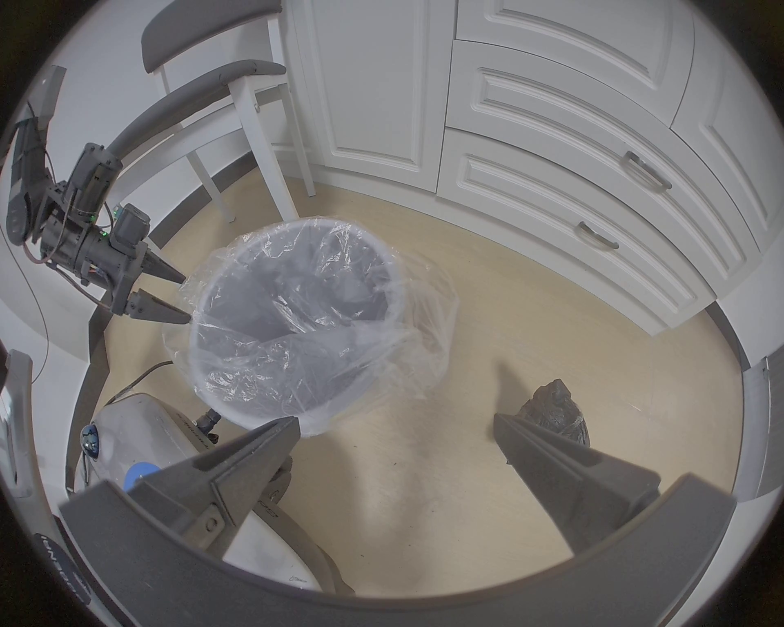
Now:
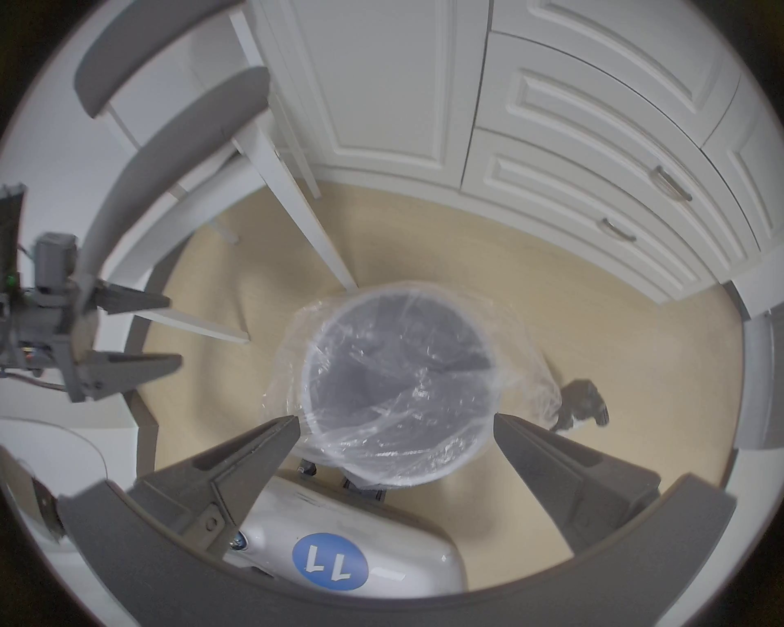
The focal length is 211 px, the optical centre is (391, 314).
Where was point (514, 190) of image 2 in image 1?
[487, 193]
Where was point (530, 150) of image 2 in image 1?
[497, 148]
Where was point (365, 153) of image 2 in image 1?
[356, 156]
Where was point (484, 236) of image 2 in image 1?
[457, 242]
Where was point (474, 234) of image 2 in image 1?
[447, 239]
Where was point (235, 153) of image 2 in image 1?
[229, 104]
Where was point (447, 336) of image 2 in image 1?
[360, 273]
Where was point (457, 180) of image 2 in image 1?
[434, 184]
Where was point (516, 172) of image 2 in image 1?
[487, 173]
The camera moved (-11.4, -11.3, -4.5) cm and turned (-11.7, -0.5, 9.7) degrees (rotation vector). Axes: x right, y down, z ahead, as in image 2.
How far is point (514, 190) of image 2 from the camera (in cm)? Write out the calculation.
Match in image 1: (487, 193)
Lens distortion: too large to triangulate
Depth by eye ~ 40.5 cm
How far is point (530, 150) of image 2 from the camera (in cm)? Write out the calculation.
Match in image 1: (497, 148)
Lens distortion: too large to triangulate
Depth by eye ~ 29.8 cm
